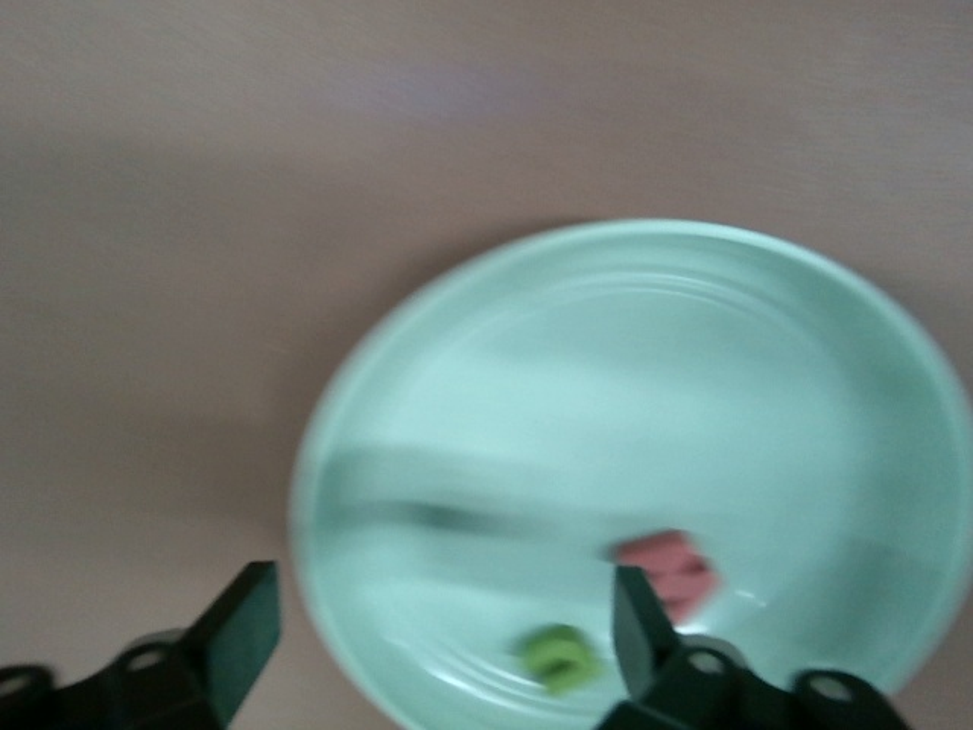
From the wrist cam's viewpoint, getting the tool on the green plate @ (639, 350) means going up.
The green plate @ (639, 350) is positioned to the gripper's right.
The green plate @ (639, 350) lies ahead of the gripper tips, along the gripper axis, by 1.8 cm.
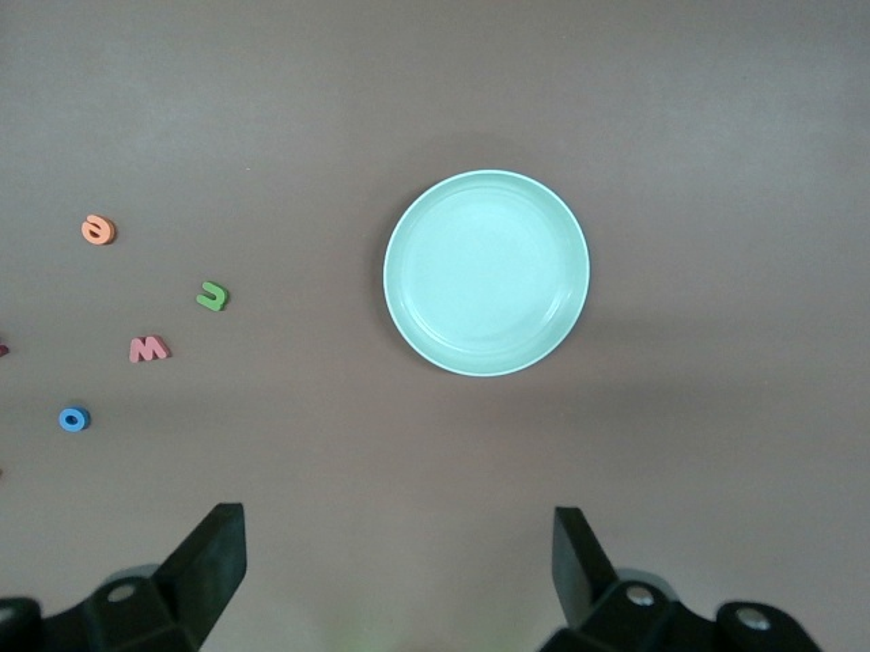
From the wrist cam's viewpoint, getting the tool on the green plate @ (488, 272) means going up.
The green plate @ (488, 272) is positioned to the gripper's right.
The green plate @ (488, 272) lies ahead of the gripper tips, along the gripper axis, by 36.8 cm.
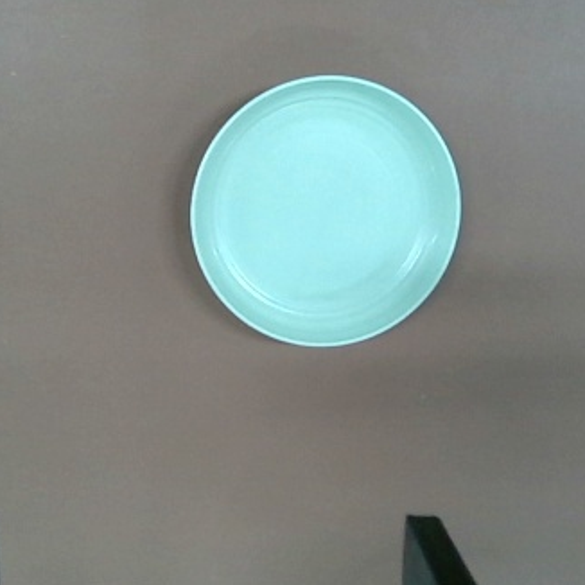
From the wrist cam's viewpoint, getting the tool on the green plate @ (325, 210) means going up.
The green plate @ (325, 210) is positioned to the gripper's right.
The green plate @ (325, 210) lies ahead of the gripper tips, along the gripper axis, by 37.1 cm.
